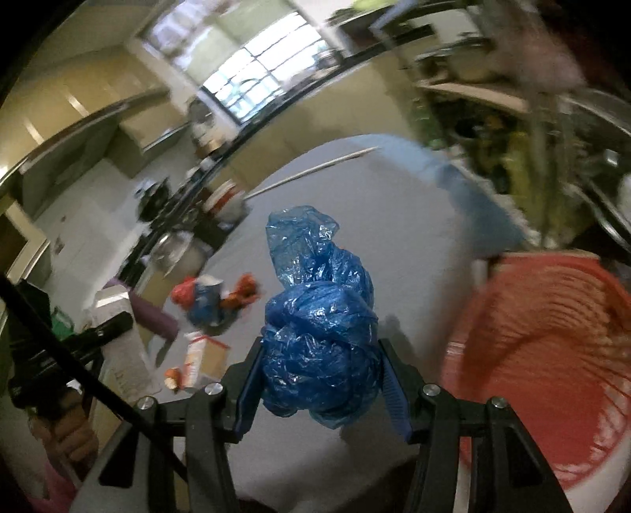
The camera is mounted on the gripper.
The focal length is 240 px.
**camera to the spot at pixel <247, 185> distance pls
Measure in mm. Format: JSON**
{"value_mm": 1639}

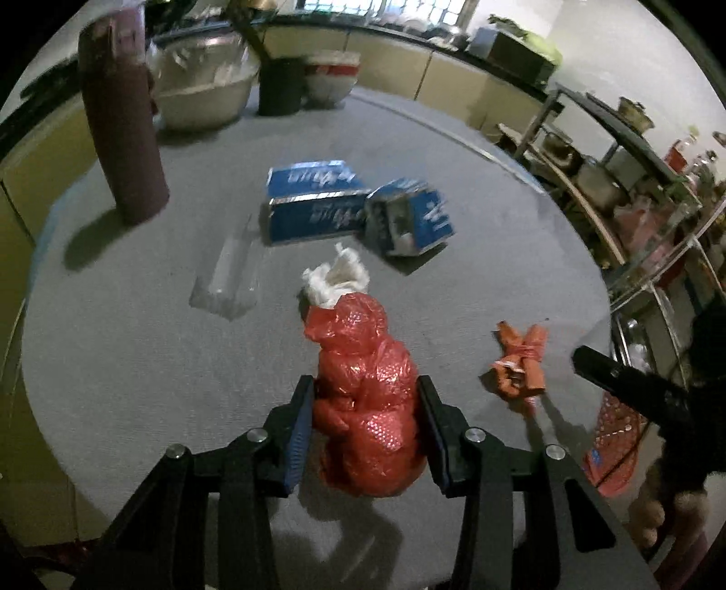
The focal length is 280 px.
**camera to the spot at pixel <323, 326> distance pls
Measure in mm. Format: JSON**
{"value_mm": 110}

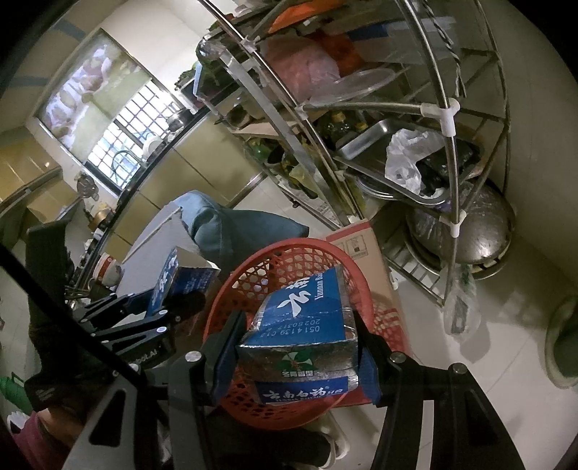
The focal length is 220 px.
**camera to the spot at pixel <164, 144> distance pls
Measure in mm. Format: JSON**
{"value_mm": 1381}

